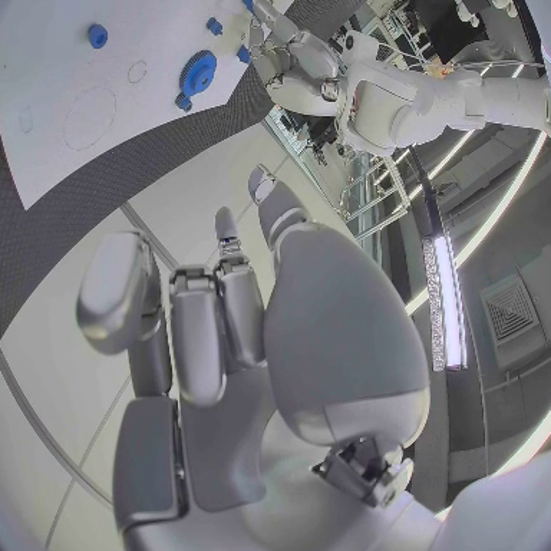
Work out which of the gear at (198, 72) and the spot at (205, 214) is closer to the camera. The gear at (198, 72), by the look of it.
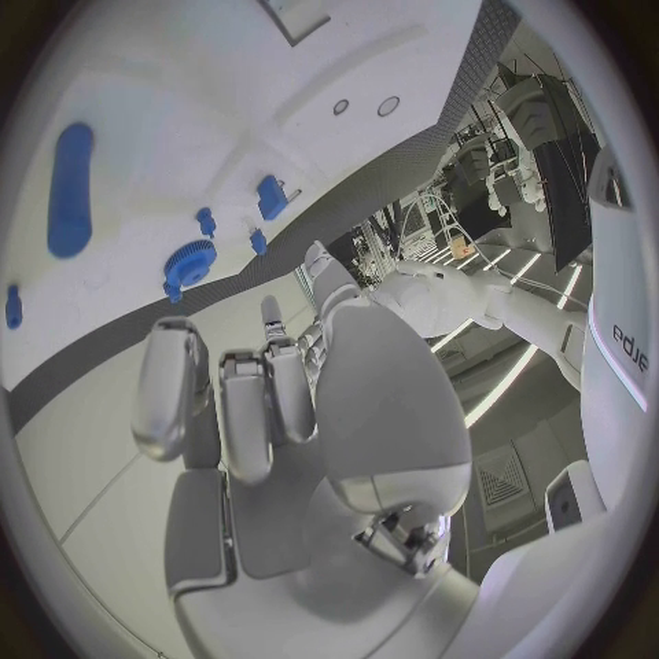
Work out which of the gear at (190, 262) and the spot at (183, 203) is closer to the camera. The spot at (183, 203), by the look of it.
